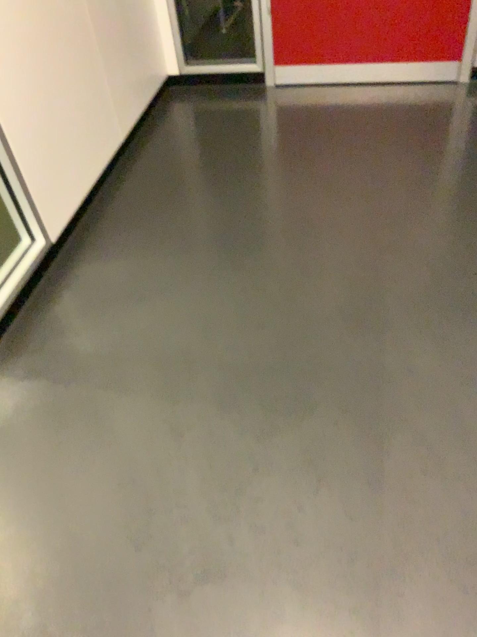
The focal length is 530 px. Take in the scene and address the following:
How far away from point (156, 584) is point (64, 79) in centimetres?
173

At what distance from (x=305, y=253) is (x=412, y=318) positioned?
453 millimetres

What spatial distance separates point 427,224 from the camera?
1.92 meters

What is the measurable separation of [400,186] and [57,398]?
1490 mm

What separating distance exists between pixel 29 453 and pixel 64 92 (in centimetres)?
132

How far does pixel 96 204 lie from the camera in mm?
2248

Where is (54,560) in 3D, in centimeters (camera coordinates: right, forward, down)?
(-41, 121, 56)

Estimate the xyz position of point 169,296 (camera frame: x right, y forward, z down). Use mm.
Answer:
(-229, 1787, -52)

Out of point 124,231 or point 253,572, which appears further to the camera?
point 124,231

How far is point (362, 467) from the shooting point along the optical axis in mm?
1290

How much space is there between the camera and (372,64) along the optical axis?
8.97 ft

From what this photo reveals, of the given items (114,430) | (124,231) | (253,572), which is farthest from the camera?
(124,231)

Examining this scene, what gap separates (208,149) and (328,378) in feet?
4.66

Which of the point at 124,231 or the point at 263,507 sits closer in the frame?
the point at 263,507

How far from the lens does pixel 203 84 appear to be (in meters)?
2.99

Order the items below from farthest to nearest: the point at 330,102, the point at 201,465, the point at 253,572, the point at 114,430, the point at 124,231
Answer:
the point at 330,102
the point at 124,231
the point at 114,430
the point at 201,465
the point at 253,572

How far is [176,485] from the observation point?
1306 millimetres

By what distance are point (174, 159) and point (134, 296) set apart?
91cm

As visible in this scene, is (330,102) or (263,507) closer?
(263,507)

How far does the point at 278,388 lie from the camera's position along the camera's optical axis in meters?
1.48

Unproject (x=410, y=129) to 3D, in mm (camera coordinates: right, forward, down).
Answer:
(785, 2434, -829)

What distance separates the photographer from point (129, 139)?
2.59 metres

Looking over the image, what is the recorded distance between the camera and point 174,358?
1.60 metres
